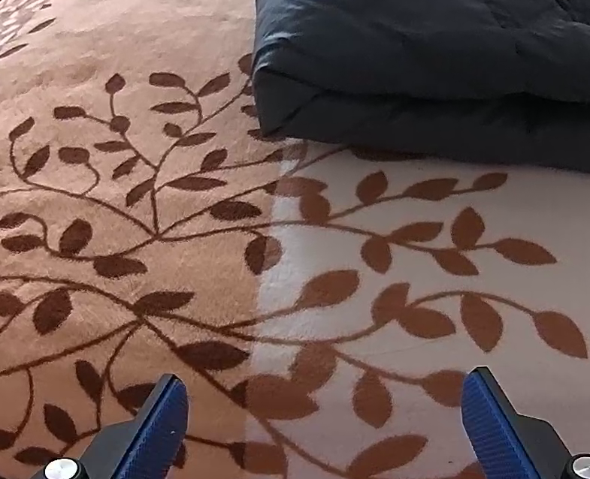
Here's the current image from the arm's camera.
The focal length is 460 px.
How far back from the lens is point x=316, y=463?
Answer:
18.4 centimetres
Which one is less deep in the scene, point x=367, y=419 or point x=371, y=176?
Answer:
Point x=367, y=419
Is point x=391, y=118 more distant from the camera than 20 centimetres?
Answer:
Yes
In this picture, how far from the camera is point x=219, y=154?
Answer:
27.2 centimetres
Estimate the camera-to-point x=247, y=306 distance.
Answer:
20.7 centimetres
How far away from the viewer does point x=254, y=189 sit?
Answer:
25.2 centimetres
